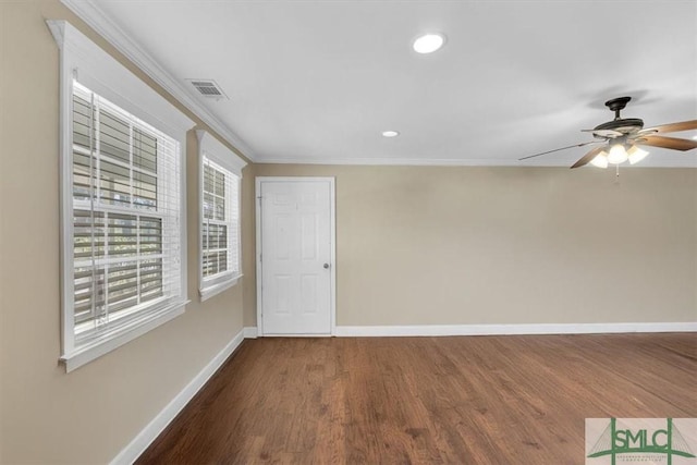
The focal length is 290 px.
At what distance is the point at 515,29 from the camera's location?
55.9 inches

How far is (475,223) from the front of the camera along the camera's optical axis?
392 cm

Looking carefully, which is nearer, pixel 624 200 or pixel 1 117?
pixel 1 117

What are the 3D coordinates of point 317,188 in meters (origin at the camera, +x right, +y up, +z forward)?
(-0.41, 0.58, 3.83)

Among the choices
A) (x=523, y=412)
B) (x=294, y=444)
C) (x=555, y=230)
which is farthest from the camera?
(x=555, y=230)

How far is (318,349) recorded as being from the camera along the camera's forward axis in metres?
3.45

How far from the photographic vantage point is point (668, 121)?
2562mm

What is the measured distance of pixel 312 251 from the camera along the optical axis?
12.6 ft

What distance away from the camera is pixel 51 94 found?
118 cm

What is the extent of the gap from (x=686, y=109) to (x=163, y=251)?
4212 mm

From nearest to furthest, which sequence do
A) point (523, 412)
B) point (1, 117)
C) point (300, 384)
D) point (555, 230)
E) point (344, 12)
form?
point (1, 117)
point (344, 12)
point (523, 412)
point (300, 384)
point (555, 230)

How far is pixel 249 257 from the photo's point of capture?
3795 millimetres

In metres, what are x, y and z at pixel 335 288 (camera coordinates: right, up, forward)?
(-0.17, -0.75, 3.85)

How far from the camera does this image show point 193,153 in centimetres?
237

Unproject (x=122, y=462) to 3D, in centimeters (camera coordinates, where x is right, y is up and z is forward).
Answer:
(-127, -129, 161)

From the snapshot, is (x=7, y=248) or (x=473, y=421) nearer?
(x=7, y=248)

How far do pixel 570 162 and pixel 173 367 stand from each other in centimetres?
507

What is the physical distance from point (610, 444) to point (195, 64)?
3593 mm

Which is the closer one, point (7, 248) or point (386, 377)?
point (7, 248)

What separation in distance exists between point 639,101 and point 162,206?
3617mm

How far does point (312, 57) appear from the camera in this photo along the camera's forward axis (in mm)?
1636

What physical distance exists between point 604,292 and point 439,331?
2.37 m

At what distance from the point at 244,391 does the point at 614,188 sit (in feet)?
17.1
